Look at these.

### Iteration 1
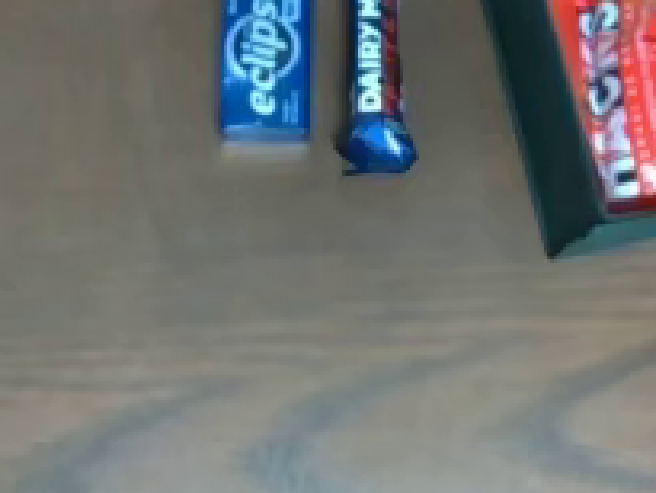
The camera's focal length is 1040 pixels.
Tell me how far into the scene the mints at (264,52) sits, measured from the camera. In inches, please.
17.6 in.


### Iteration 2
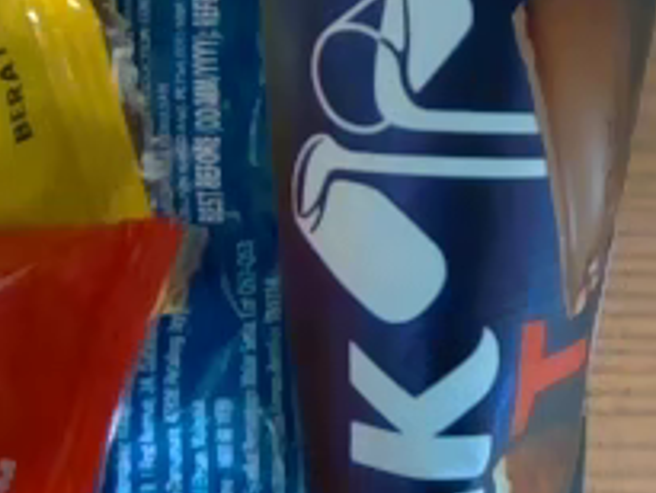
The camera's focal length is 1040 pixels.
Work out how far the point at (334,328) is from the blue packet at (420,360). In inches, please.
0.2 in.


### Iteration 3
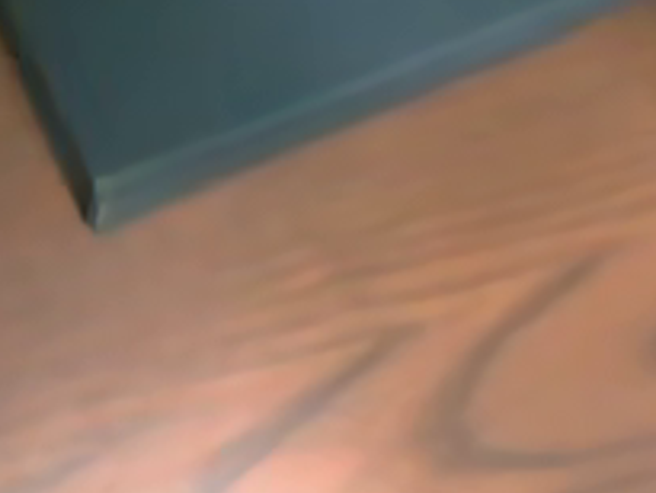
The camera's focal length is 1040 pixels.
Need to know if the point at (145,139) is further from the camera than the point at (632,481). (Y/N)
N.

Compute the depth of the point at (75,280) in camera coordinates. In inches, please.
13.8 in.

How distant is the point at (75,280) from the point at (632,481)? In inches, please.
8.6 in.

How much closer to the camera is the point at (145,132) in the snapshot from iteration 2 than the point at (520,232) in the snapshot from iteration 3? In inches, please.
10.7 in.

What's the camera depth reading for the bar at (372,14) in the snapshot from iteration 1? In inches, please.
17.4 in.

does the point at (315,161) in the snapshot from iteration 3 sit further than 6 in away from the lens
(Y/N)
Y.

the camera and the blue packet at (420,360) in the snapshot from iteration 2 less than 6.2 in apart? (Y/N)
Y.

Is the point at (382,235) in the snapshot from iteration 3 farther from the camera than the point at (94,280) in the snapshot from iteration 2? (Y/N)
Y.

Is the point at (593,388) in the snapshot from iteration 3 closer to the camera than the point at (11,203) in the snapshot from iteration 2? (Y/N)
N.

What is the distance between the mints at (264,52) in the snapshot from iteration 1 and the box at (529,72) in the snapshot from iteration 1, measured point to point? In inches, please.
4.5 in.

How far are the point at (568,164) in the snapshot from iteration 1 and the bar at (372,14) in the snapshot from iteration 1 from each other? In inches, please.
4.3 in.

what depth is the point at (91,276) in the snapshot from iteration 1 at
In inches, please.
17.9 in.

